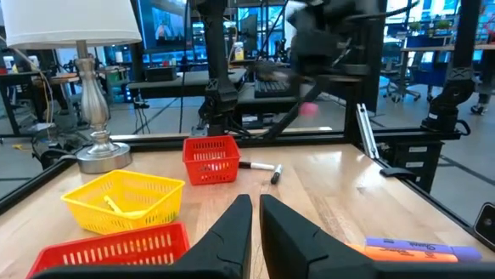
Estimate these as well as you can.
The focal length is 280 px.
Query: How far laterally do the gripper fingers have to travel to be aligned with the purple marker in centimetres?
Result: right by 26.7
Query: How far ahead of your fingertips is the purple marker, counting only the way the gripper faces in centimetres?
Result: 16.0
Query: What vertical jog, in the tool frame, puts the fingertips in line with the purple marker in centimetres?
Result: down by 15.7
